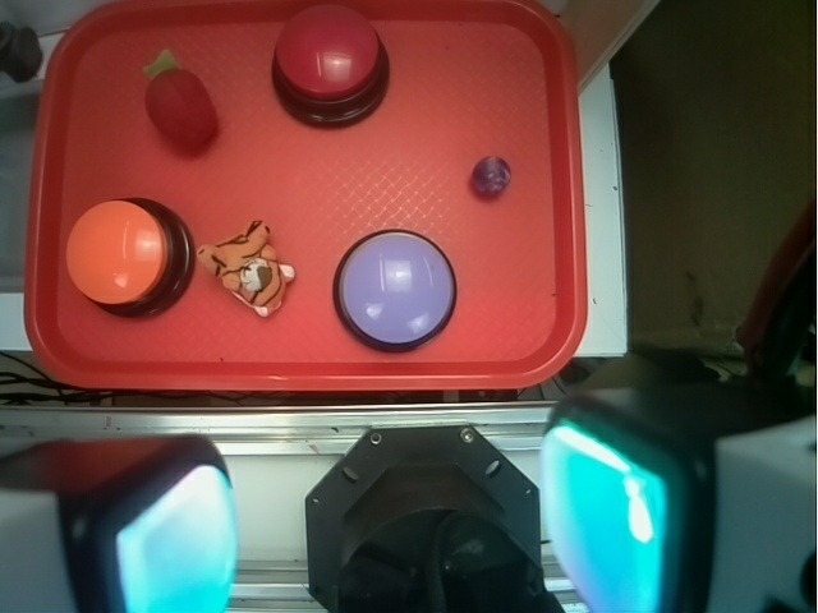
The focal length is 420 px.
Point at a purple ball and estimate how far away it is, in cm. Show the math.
Location: (491, 176)
Opposite edges: (470, 178), (510, 178)
Size in the image = 510 - 470 = 40 px
True size ≈ 2.8 cm
Depth = focal length × true size / size in the image = 420 × 2.8 / 40 = 29.4 cm
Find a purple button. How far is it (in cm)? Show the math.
Location: (394, 289)
Opposite edges: (394, 231), (394, 350)
Size in the image = 350 - 231 = 119 px
True size ≈ 8.1 cm
Depth = focal length × true size / size in the image = 420 × 8.1 / 119 = 28.6 cm
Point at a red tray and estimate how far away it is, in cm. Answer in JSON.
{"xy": [563, 192], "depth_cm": 31.2}
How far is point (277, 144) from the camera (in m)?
0.316
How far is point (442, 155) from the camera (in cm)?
31.9
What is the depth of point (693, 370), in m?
0.335
